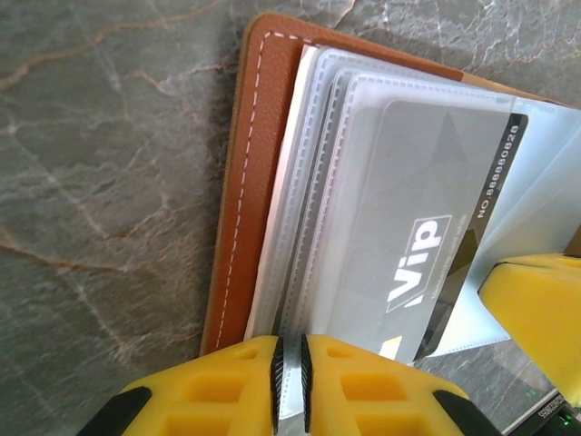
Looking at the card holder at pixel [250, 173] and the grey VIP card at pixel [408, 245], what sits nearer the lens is the card holder.
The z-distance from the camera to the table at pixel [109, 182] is 0.06 m.
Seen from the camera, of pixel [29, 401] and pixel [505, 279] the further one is pixel [505, 279].
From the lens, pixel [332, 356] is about 0.08 m away.
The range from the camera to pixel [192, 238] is 0.08 m.
